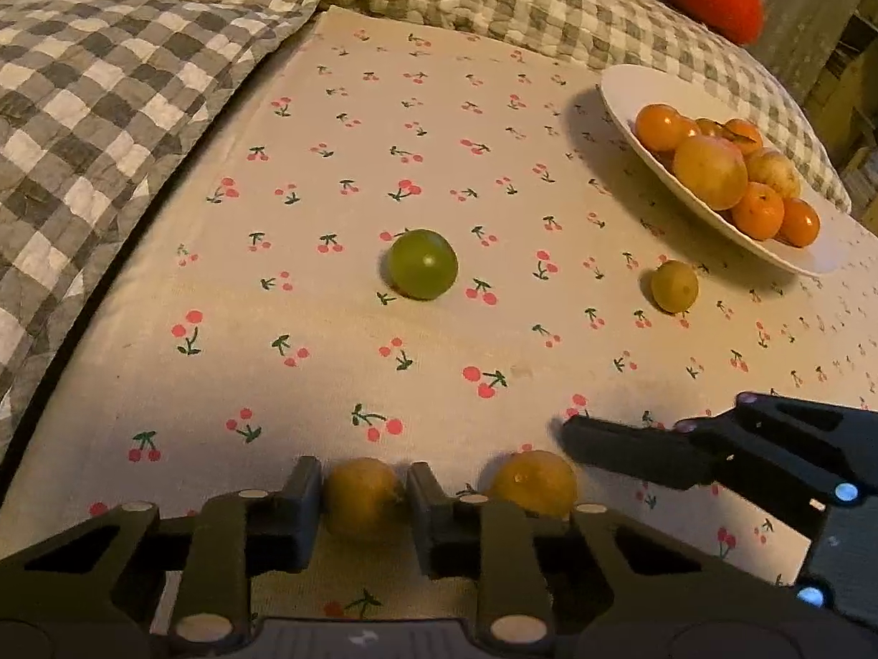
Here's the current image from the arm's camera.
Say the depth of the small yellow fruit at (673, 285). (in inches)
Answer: Looks like 9.0in.
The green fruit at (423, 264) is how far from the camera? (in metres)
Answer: That's 0.202m.
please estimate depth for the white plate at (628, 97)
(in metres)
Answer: I'd estimate 0.306m.
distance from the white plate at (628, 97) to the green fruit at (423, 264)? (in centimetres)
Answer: Somewhere around 23.9cm.
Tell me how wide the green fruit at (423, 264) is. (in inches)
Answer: Just about 1.1in.
